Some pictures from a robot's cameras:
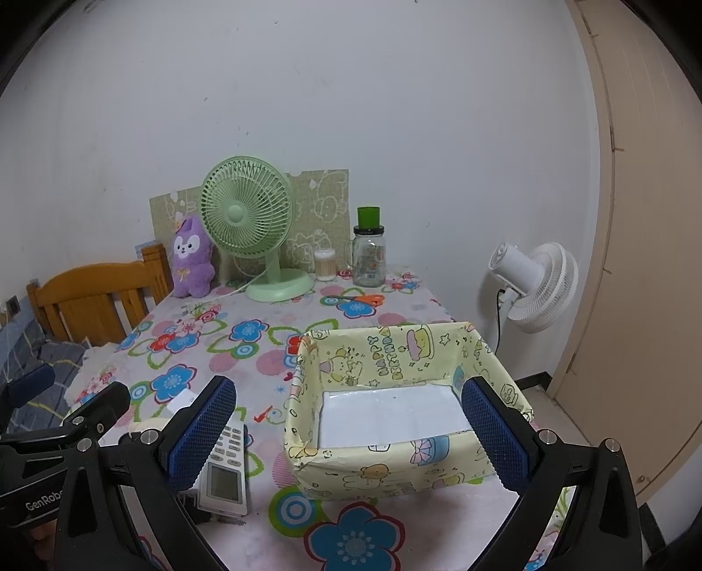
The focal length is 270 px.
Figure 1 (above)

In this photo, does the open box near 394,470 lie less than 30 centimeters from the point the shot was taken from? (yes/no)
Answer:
yes
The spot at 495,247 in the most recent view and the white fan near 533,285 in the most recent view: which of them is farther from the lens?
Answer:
the spot at 495,247 in the most recent view
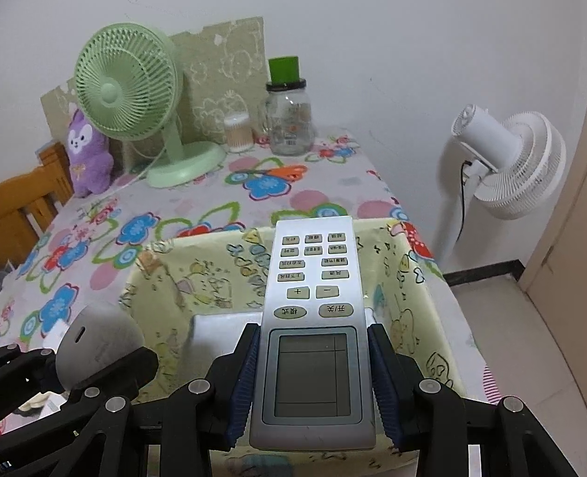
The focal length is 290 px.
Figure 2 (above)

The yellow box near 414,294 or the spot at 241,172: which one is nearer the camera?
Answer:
the yellow box near 414,294
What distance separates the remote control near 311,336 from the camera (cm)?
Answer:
10.7 centimeters
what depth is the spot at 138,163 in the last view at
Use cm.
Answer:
63.0 centimeters
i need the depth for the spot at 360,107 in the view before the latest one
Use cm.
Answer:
58.0 centimeters
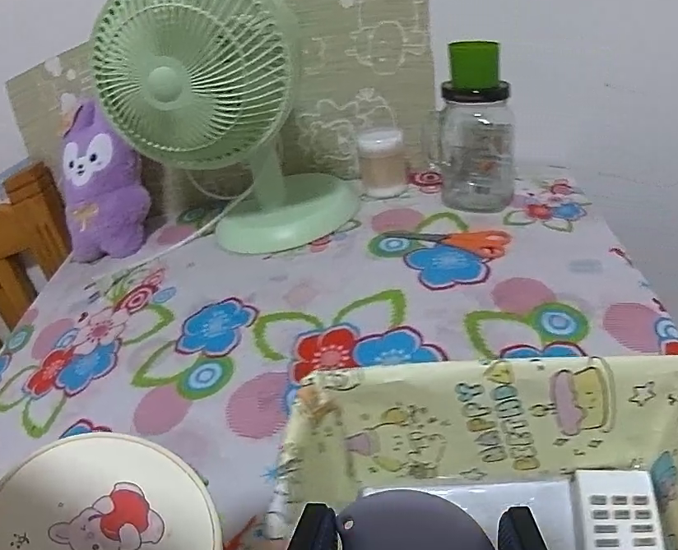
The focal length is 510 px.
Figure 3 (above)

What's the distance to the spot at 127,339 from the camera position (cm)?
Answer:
46.9 centimeters
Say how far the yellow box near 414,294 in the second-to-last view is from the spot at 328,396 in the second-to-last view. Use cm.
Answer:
8.9 centimeters
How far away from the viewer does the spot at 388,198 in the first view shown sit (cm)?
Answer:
69.8 centimeters
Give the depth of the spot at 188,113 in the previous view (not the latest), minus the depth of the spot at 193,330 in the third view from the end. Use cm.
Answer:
9.3 centimeters
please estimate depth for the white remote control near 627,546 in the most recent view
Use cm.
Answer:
18.5 centimeters
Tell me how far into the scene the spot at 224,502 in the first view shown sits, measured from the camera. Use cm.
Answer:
16.9 centimeters
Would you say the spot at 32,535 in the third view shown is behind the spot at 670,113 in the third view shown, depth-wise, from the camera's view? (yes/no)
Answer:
no
